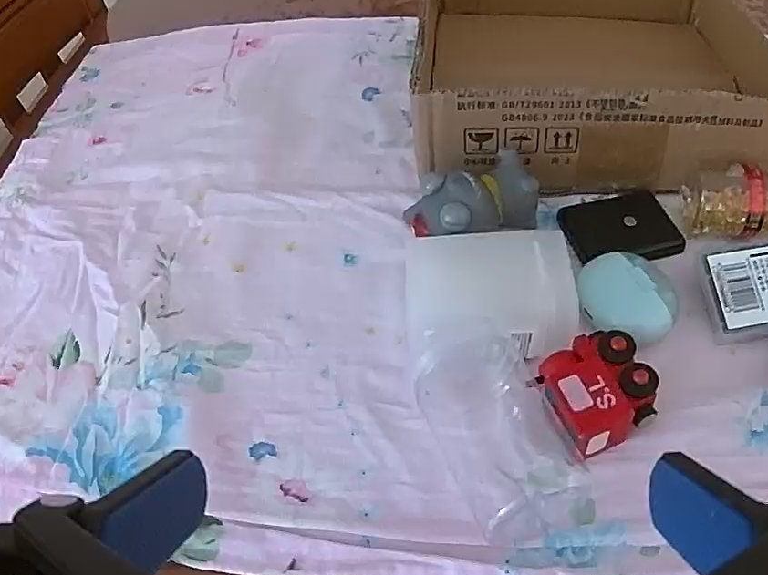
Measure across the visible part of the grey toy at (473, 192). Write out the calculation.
True size ~ 6.6 cm
Edges: (422, 197), (538, 187)
Size in the image = sqrt((538 - 422)**2 + (197 - 187)**2) = 116 px
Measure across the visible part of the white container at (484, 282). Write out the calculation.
True size ~ 8.2 cm
Edges: (407, 304), (577, 290)
Size in the image = sqrt((577 - 407)**2 + (304 - 290)**2) = 171 px
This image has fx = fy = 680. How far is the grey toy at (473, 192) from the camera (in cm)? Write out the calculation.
Depth = focal length * true size / size in the image = 680 * 6.6 / 116 = 38.7 cm
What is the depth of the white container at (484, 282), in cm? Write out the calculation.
Depth = focal length * true size / size in the image = 680 * 8.2 / 171 = 32.6 cm
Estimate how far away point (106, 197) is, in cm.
43.5
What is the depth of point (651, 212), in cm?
40.5
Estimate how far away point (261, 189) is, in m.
0.434
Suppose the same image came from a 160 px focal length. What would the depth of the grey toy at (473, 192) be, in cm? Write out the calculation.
Depth = focal length * true size / size in the image = 160 * 6.6 / 116 = 9.1 cm
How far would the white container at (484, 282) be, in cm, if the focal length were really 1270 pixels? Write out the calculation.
Depth = focal length * true size / size in the image = 1270 * 8.2 / 171 = 60.9 cm
